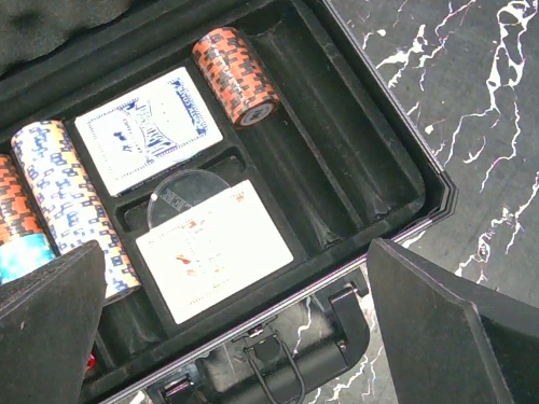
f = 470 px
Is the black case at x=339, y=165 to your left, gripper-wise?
no
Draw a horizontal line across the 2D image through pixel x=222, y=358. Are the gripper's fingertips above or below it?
In the 2D image, the gripper's fingertips are above pixel x=222, y=358.
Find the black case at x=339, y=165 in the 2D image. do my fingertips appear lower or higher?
The fingertips are lower in the 2D image.
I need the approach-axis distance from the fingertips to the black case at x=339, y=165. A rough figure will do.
Ignoring sideways offset, the black case at x=339, y=165 is ahead of the fingertips along the gripper's pointing direction by 16 centimetres.
